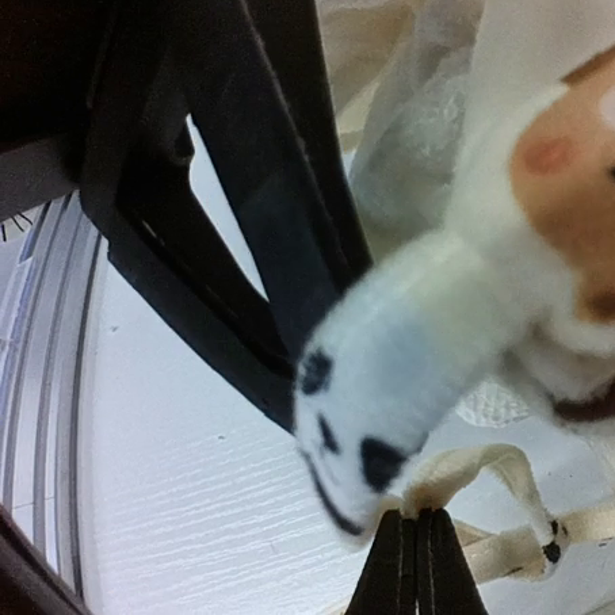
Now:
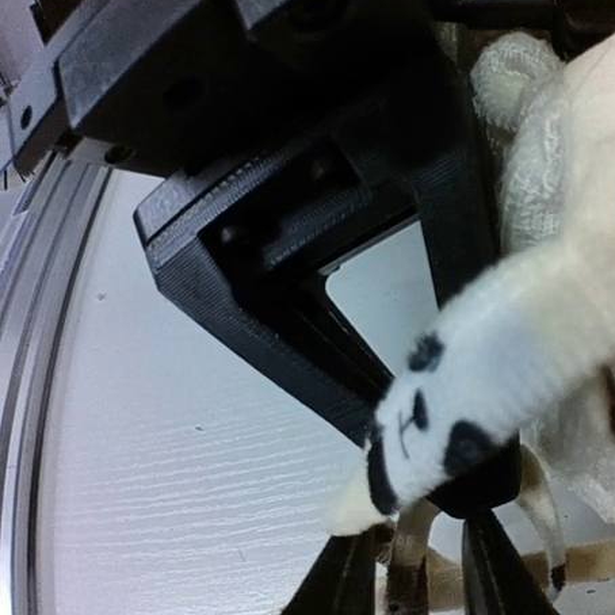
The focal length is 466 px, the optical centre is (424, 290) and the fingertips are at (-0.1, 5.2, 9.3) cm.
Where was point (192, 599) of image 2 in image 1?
[233, 596]
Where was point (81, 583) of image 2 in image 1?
[128, 596]
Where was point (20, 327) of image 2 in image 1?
[41, 369]
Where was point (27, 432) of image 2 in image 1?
[60, 465]
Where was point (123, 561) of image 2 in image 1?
[165, 570]
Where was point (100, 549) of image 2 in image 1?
[143, 562]
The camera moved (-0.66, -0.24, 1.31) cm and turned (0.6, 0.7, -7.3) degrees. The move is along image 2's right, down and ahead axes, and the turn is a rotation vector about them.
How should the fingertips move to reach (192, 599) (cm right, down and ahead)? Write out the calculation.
Same point in image 1: (233, 596)
Lens distortion: too large to triangulate
Estimated depth: about 13.1 cm
Right of the camera: about -8.6 cm
Down from the camera: about 11.4 cm
From the fingertips = (right, down, depth) - fingertips = (-8.6, 11.4, 13.1) - (-0.1, 5.2, 9.3) = (-8.5, 6.2, 3.8) cm
Between the fingers? no
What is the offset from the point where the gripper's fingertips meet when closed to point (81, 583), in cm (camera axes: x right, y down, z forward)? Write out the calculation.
Same point in image 1: (128, 596)
Lens distortion: too large to triangulate
Estimated depth: about 12.9 cm
Right of the camera: about -14.1 cm
Down from the camera: about 12.0 cm
From the fingertips = (right, down, depth) - fingertips = (-14.1, 12.0, 12.9) - (-0.1, 5.2, 9.3) = (-14.0, 6.8, 3.6) cm
Between the fingers? no
